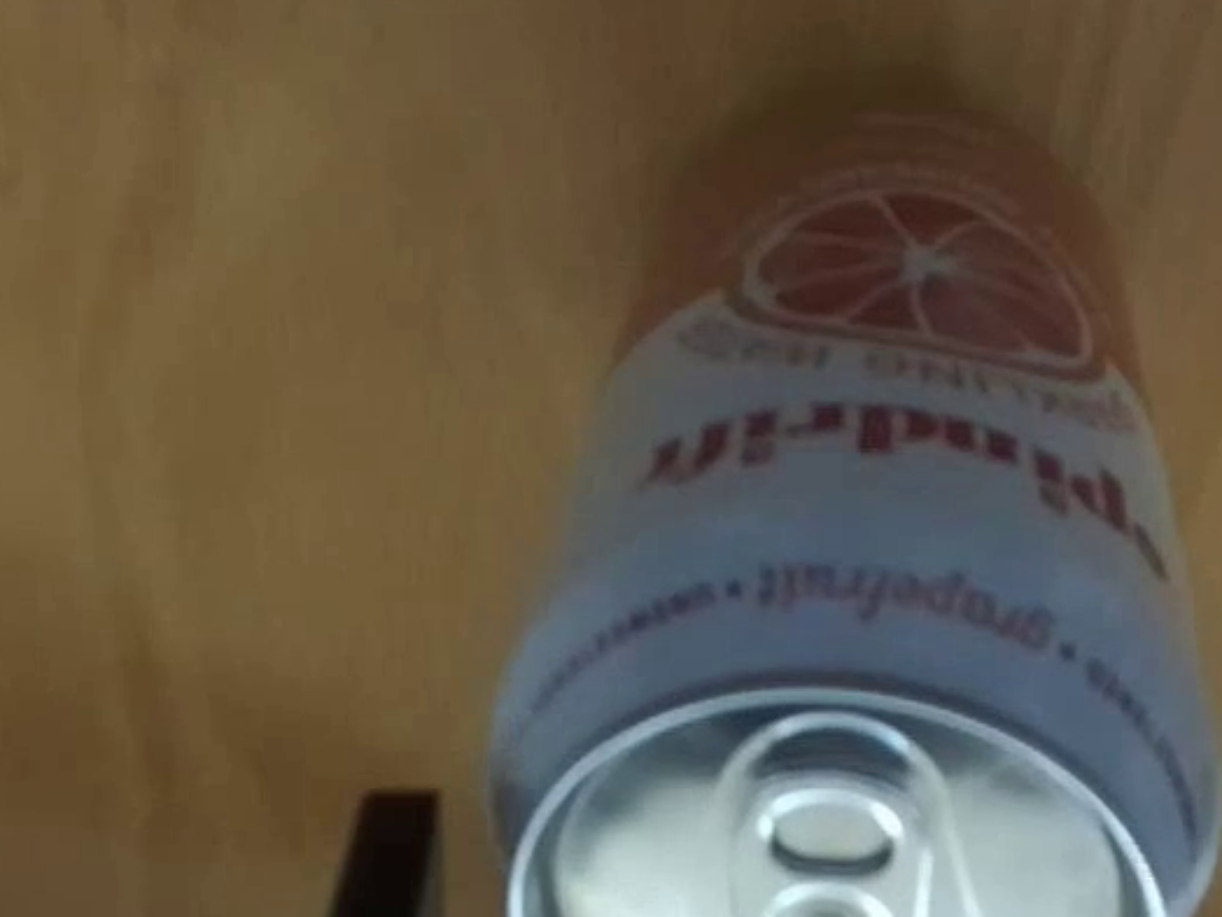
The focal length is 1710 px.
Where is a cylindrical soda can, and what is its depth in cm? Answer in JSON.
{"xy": [857, 782], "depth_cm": 14.3}
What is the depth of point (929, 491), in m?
0.15
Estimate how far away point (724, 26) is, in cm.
22.8
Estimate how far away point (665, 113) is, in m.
0.23
